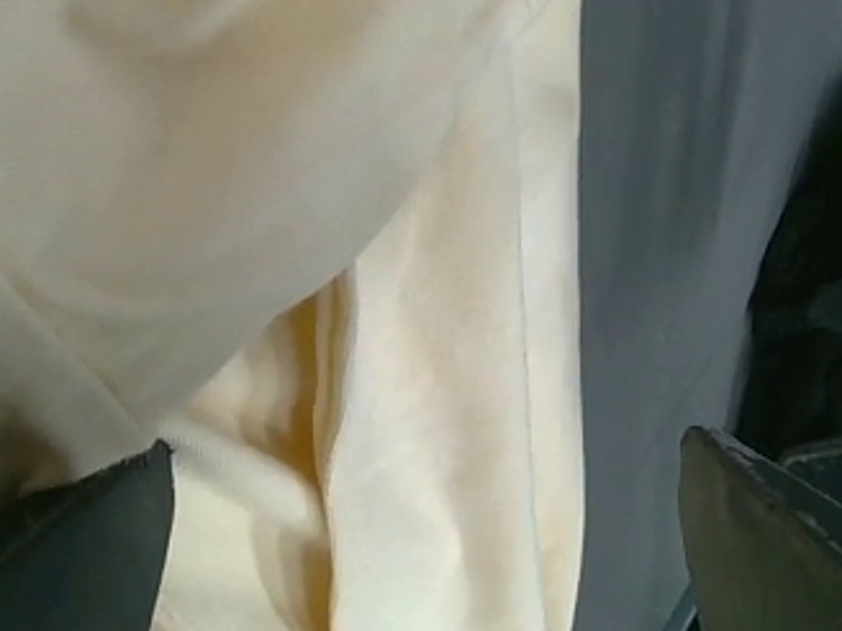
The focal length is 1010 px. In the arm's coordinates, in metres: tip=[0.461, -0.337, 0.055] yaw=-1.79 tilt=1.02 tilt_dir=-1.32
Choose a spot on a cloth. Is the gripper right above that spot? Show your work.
Cloth: at (24, 47)
Spot straight below the gripper: (263, 393)
Error right in the picture ~ -0.039 m
Error up in the picture ~ 0.064 m
Picture right, in the arm's axes = (cos(yaw), sin(yaw)) = (cos(-1.79), sin(-1.79)) = (-0.217, -0.976)
Picture up, in the arm's axes = (-sin(yaw), cos(yaw)) = (0.976, -0.217)
Move = error right * picture right + error up * picture up = -0.039 * (-0.217, -0.976) + 0.064 * (0.976, -0.217) = (0.071, 0.024) m
New position = tip + move = (0.461, -0.337) + (0.071, 0.024) = (0.532, -0.313) m
Length of the move = sqrt(0.071**2 + 0.024**2) = 0.075 m
Lined up (within 0.02 m)? 0.075 >= 0.02, so no
